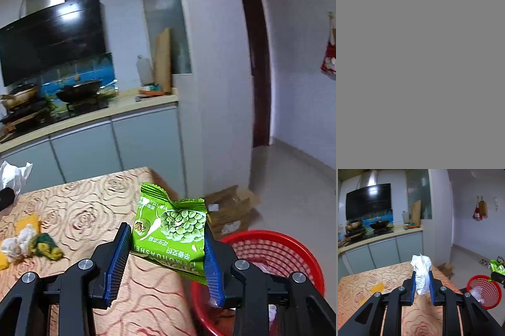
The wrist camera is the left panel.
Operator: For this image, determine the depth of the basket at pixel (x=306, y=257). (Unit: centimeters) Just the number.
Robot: 23.3
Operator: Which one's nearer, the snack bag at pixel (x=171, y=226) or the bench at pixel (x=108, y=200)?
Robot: snack bag
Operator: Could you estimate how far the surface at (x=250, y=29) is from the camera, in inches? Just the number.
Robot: 60.9
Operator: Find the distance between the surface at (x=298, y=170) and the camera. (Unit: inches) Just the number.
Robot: 63.8
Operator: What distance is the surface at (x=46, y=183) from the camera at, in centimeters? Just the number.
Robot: 102.3
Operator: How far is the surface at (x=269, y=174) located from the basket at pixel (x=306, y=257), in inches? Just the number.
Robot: 61.7
